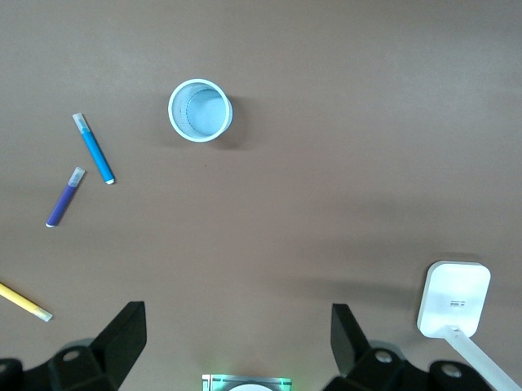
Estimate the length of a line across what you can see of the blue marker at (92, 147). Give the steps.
Real size ≈ 13.4 cm
Endpoints: (76, 114), (111, 183)
Apparent size = sqrt((111 - 76)^2 + (183 - 114)^2) = 77 px
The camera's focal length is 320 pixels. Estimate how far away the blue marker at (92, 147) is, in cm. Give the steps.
Depth = focal length * real size / apparent size = 320 * 13.4 / 77 = 55.7 cm
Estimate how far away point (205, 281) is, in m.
0.632
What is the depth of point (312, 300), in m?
0.643
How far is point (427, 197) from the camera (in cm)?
59.2
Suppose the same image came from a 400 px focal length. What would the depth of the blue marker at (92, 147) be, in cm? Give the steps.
Depth = focal length * real size / apparent size = 400 * 13.4 / 77 = 69.6 cm
